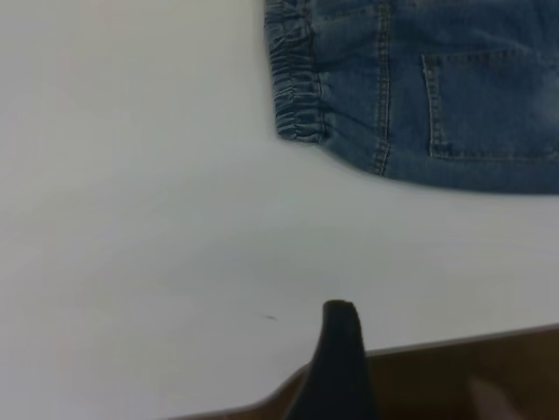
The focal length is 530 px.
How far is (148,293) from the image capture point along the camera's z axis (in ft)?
1.336

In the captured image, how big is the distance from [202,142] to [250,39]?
12.7 centimetres

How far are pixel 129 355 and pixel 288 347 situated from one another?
0.113 metres

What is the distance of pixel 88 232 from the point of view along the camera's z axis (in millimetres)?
434

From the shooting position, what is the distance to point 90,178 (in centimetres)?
45.8

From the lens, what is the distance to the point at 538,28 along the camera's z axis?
503mm

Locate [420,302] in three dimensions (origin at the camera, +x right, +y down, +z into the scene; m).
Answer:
(0.100, 0.064, 0.398)

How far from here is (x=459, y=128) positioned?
46.9 centimetres

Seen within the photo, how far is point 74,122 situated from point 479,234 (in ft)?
1.186

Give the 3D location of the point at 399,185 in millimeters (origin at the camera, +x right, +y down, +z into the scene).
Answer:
(97, -27, 457)

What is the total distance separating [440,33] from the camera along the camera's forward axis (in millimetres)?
503

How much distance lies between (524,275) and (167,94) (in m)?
0.346

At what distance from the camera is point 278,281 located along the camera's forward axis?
41.1 centimetres

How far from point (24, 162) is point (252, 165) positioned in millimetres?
196

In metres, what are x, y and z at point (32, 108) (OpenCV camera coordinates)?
(-0.228, -0.097, 0.488)

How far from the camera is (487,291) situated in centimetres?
40.2

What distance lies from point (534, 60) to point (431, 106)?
0.359ft

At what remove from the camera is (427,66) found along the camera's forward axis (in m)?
0.492
